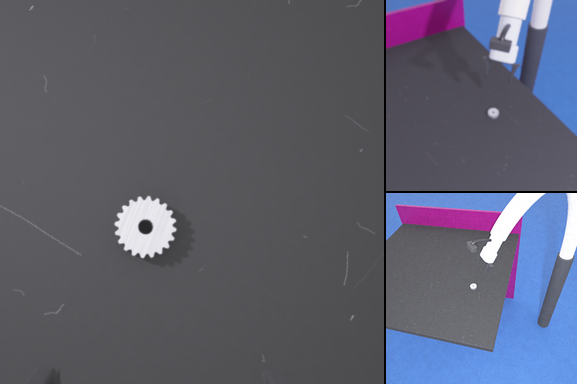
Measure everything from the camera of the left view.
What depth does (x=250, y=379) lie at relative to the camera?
0.743 ft

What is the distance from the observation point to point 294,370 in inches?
9.07

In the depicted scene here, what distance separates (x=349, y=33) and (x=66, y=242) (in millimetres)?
212

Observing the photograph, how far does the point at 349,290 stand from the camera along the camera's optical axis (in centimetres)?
24.0

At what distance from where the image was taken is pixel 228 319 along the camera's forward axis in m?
0.23

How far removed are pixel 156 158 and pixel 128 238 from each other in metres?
0.05

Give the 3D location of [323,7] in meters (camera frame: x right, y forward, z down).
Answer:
(0.082, 0.261, -0.115)

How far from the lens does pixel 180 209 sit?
23.3 centimetres

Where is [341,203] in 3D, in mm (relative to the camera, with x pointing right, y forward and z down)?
(87, 246, 7)

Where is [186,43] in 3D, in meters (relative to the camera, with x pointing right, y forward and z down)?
(-0.004, 0.246, -0.089)

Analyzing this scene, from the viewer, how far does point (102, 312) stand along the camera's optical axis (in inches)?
8.67

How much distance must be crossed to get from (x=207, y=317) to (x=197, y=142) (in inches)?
3.87

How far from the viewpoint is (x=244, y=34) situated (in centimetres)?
25.2

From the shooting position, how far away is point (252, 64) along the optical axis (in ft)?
0.82

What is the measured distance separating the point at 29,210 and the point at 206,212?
98 millimetres

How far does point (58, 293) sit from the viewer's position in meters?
0.22

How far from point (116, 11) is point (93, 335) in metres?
0.19

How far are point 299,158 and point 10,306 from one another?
7.15 inches
